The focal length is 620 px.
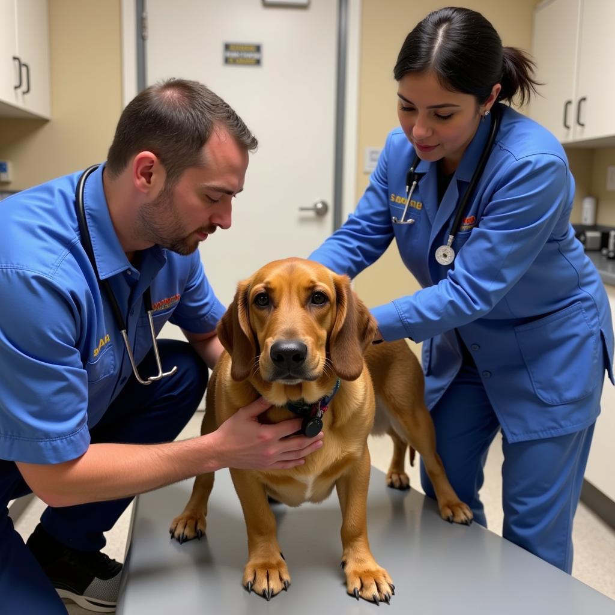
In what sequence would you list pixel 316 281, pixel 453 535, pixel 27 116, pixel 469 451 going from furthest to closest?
pixel 27 116 → pixel 469 451 → pixel 453 535 → pixel 316 281

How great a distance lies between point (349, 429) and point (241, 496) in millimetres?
294

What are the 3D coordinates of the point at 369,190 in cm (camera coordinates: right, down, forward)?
(20, -37, 197)

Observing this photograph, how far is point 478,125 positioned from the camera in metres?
1.62

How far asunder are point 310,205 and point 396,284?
0.77m

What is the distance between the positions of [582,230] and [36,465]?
348 cm

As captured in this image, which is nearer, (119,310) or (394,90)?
(119,310)

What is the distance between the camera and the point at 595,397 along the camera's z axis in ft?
5.63

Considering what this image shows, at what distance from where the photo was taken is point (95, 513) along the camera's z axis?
5.85 feet

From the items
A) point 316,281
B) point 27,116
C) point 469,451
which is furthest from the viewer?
point 27,116

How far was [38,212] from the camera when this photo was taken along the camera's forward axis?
1326mm

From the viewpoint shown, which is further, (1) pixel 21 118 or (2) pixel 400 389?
(1) pixel 21 118

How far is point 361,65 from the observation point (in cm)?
388

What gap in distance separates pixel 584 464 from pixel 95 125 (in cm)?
327

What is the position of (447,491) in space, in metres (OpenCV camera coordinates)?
(0.40, 0.53, 1.80)

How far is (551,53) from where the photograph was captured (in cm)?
370

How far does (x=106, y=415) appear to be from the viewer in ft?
5.93

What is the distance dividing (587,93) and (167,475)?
3035mm

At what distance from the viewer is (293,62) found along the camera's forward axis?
3834 millimetres

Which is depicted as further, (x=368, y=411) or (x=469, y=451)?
(x=469, y=451)

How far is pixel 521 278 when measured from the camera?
1.65 m

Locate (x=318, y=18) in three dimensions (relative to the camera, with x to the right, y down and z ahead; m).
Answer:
(0.06, -1.76, 3.81)

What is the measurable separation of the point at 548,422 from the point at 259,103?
2.86 meters
